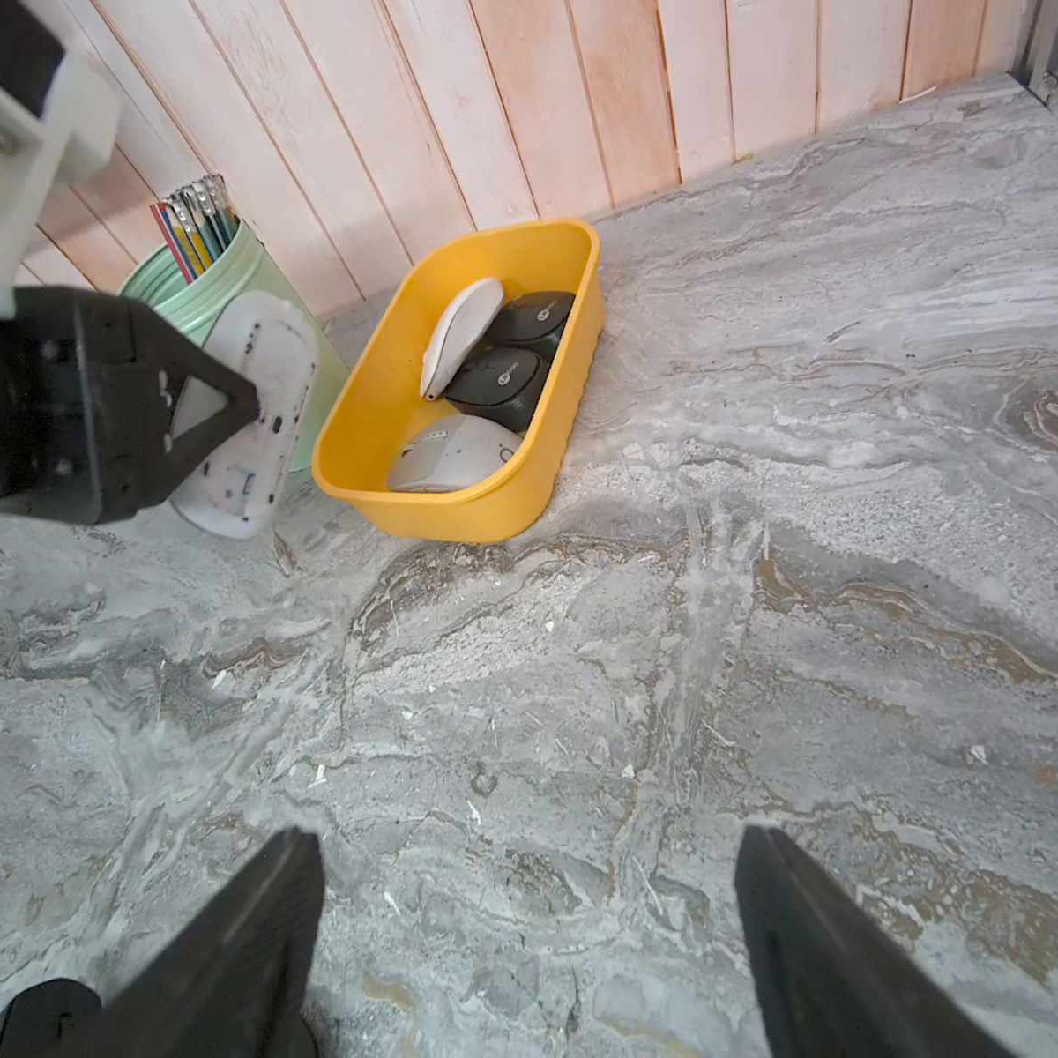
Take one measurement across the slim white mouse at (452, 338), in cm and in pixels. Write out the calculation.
Actual size ≈ 9.6 cm
Endpoints: (420, 383), (495, 278)
Apparent size = √((495 − 420)² + (383 − 278)²) = 129 px
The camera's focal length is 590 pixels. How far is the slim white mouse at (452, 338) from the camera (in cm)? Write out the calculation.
Depth = focal length × actual size / apparent size = 590 × 9.6 / 129 = 43.9 cm
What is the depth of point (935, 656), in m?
0.264
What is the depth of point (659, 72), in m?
0.497
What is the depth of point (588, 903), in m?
0.260
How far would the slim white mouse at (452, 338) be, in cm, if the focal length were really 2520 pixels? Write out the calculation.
Depth = focal length × actual size / apparent size = 2520 × 9.6 / 129 = 187.5 cm
